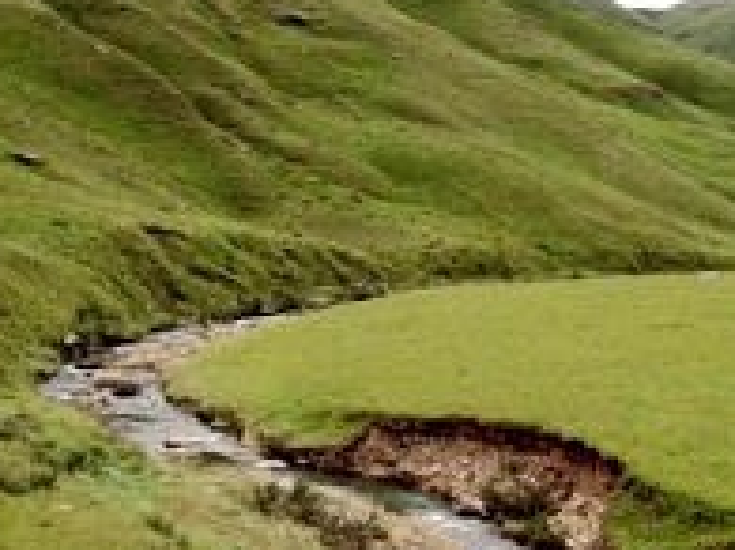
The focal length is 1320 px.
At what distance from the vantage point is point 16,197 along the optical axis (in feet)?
263

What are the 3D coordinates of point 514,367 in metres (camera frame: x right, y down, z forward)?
(6.07, 3.88, 54.45)

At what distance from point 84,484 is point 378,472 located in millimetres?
11853

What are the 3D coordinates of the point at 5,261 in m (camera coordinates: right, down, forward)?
(-18.29, -0.59, 66.73)

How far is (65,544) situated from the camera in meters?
31.2

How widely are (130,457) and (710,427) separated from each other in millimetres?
18795

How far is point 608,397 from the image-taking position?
158ft

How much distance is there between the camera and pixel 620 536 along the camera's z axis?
119ft

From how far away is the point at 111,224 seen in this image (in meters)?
79.7

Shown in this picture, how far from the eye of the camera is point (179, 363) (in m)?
62.2

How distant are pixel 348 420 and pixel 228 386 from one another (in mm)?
8306

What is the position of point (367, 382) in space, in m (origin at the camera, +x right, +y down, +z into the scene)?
(-0.01, 4.40, 53.16)

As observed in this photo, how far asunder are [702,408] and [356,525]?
14695mm

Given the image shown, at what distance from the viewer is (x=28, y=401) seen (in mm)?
47572

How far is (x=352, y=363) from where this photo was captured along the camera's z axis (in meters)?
57.1

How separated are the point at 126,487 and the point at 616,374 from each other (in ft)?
74.0

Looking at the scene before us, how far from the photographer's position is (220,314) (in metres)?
77.9
